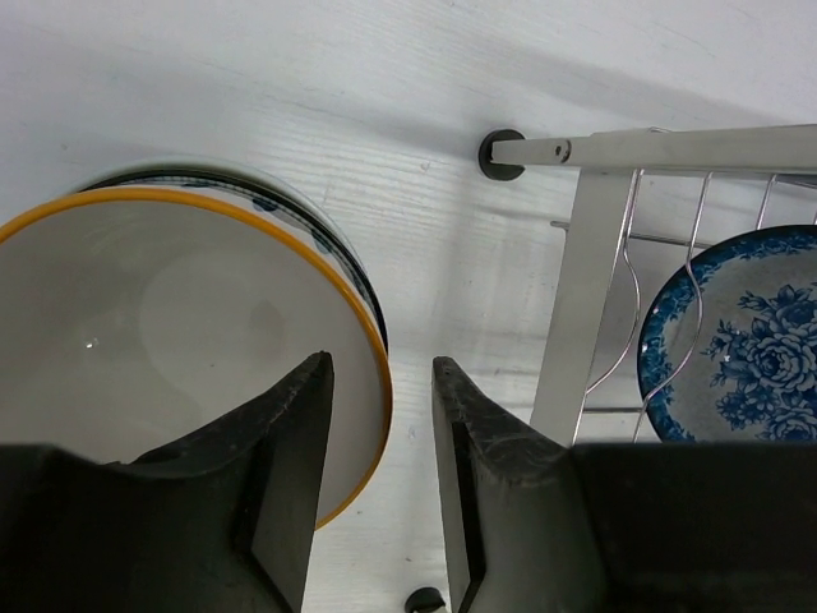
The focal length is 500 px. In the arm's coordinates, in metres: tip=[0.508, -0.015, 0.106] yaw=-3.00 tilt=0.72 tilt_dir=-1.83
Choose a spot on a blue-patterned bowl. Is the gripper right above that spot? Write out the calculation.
Blue-patterned bowl: at (744, 386)
Where the gripper would land: (326, 306)
Gap right in the picture ≈ 0.196 m
Gap up in the picture ≈ -0.042 m
Picture right, in the arm's axes = (cos(yaw), sin(yaw)) = (cos(-3.00), sin(-3.00)) = (-0.990, -0.141)
Picture up, in the arm's axes = (-sin(yaw), cos(yaw)) = (0.141, -0.990)
Move = gap right × picture right + gap up × picture up = 0.196 × (-0.990, -0.141) + (-0.042) × (0.141, -0.990) = (-0.200, 0.014) m
New position = tip + move = (0.508, -0.015) + (-0.200, 0.014) = (0.308, -0.001) m
Distance to move = √((-0.200)² + 0.014²) = 0.200 m
Lined up (within 0.02 m)? 0.200 ≥ 0.02, so no
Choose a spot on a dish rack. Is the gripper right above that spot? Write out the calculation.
Dish rack: at (770, 158)
Where the gripper would land: (326, 306)
Gap right in the picture ≈ 0.073 m
Gap up in the picture ≈ 0.058 m
Picture right, in the arm's axes = (cos(yaw), sin(yaw)) = (cos(-3.00), sin(-3.00)) = (-0.990, -0.141)
Picture up, in the arm's axes = (-sin(yaw), cos(yaw)) = (0.141, -0.990)
Move = gap right × picture right + gap up × picture up = 0.073 × (-0.990, -0.141) + 0.058 × (0.141, -0.990) = (-0.064, -0.068) m
New position = tip + move = (0.508, -0.015) + (-0.064, -0.068) = (0.444, -0.083) m
Distance to move = √((-0.064)² + (-0.068)²) = 0.093 m
Lined up (within 0.02 m)? 0.093 ≥ 0.02, so no
